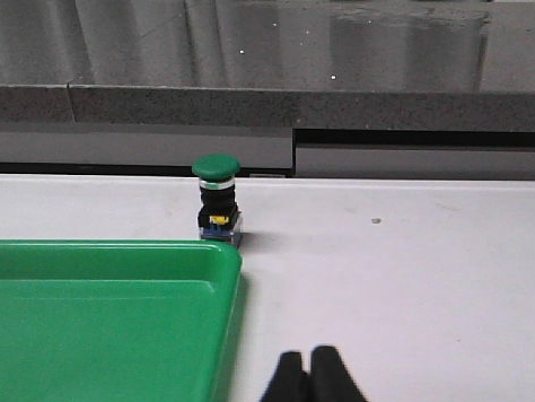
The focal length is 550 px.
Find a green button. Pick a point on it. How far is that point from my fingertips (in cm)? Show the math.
Where the fingertips would meet: at (318, 392), depth ≈ 11.7 cm
Green button: at (216, 167), depth ≈ 43.9 cm
Ahead = object depth - fingertip depth = 43.9 - 11.7 = 32.2 cm
Right of the fingertips ≈ -7.3 cm
Down from the fingertips ≈ -8.9 cm
Total distance = √(ahead² + right² + down²) = √(32.2² + (-7.3)² + (-8.9)²) = 34.2 cm
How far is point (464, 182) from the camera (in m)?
0.589
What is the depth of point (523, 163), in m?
0.593
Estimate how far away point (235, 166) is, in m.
0.445
